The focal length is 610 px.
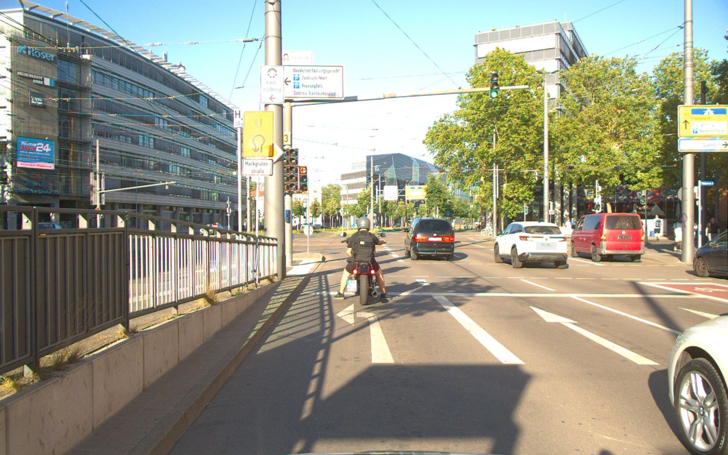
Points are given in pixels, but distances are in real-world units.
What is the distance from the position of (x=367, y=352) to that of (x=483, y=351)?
138 centimetres

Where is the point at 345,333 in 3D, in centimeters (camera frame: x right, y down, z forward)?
(-34, 143, 837)

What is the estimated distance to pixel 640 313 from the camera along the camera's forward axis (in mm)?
10652

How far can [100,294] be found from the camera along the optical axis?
4.48 metres

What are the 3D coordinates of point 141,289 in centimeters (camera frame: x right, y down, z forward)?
(-196, 54, 526)

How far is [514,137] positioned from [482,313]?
2319 inches

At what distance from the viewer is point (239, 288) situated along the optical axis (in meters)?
10.5

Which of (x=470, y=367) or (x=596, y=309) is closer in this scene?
(x=470, y=367)

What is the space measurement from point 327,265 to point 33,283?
17.2m

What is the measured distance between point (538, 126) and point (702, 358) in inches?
2604

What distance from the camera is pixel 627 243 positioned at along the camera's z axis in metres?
24.8

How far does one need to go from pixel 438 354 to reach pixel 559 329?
2.57m

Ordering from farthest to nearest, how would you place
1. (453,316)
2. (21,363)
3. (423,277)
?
1. (423,277)
2. (453,316)
3. (21,363)

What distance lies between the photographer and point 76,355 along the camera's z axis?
3906 millimetres

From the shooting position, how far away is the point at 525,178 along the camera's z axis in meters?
76.3

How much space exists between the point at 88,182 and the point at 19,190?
10261mm

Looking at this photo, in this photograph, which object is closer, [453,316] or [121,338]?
[121,338]

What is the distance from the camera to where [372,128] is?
32.9 metres

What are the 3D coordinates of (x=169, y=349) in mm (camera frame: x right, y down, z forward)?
(-1824, 1090, 5561)

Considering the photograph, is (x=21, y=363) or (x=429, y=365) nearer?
(x=21, y=363)

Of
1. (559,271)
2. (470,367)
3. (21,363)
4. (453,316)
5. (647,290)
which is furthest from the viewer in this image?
(559,271)

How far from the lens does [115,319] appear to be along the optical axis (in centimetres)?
473

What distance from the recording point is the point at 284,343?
7718 mm
